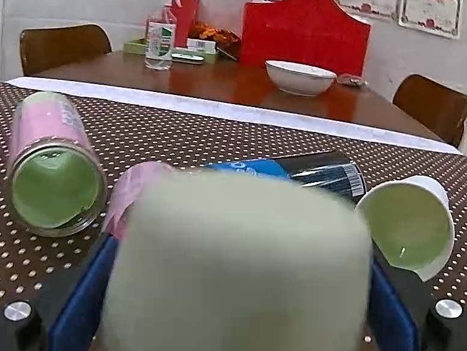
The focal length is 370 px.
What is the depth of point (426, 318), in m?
0.072
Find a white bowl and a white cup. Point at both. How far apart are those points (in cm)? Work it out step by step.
White bowl: pixel (292, 77), depth ≈ 80.7 cm
White cup: pixel (406, 214), depth ≈ 23.6 cm
Gap in the image plane ≈ 18.8 cm
Depth gap = 80.7 − 23.6 = 57.1 cm
Straight-line distance = √(gap in the image plane² + depth gap²) = √(18.8² + 57.1²) = 60.1 cm
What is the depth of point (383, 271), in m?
0.094
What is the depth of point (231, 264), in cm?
8.6
